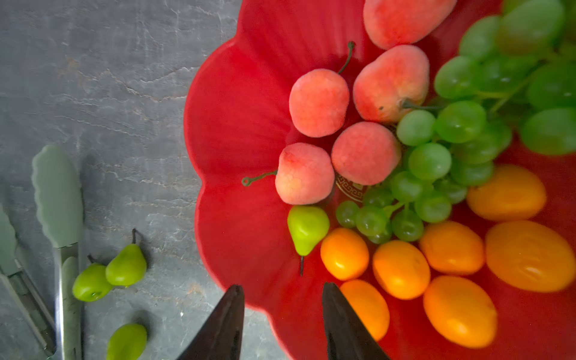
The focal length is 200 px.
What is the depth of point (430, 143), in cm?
10.7
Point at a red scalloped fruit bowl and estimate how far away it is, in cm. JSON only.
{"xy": [292, 36], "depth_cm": 13.8}
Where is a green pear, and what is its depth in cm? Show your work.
Location: (127, 266)
Edges: (116, 256), (139, 280)
Span in the image = √((139 − 116)² + (280 − 256)²) = 33 px
Physical span ≈ 2.9 cm
Depth = focal length × physical span / span in the image = 200 × 2.9 / 33 = 17.6 cm
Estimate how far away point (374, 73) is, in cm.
11.7
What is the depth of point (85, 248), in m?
0.222
